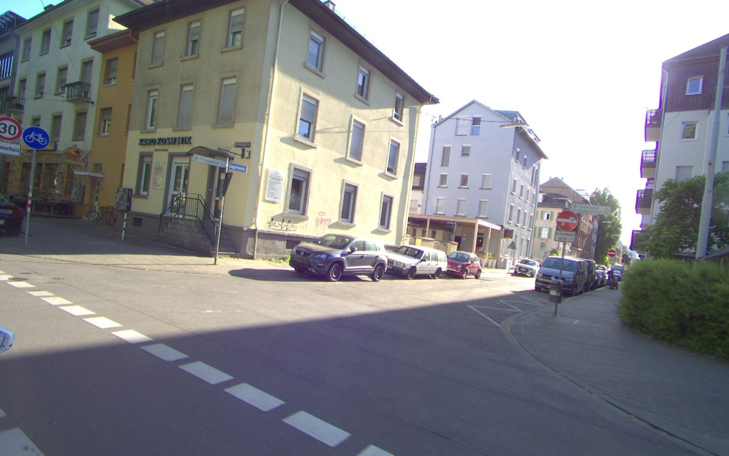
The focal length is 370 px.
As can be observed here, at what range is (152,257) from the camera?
37.8 feet

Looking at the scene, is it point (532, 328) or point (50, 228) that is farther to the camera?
point (50, 228)

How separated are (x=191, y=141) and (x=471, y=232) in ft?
98.9

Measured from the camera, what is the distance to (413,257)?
18.1 meters

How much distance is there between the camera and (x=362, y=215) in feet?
63.4

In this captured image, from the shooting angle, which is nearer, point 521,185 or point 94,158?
point 94,158

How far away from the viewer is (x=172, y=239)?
1399 cm

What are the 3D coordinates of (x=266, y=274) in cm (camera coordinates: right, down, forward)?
(-321, 113, 1208)

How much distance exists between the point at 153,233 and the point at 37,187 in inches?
666

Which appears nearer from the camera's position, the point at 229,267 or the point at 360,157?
the point at 229,267

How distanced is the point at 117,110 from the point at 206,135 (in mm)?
9525

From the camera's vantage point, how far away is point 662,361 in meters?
6.73

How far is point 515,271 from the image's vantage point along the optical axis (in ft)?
113

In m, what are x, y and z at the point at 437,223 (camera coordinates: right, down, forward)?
(7.38, -1.43, 38.43)

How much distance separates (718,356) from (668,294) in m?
1.46

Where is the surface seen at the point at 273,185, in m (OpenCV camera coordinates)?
(-3.64, -1.97, 14.64)

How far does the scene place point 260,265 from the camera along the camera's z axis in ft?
44.7

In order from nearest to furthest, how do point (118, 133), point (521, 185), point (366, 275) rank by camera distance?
point (366, 275)
point (118, 133)
point (521, 185)

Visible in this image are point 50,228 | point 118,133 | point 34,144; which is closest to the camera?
point 34,144

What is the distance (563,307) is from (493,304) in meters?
3.12

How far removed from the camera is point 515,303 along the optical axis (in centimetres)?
1381

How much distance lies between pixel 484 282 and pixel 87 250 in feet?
60.3

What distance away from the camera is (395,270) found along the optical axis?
669 inches
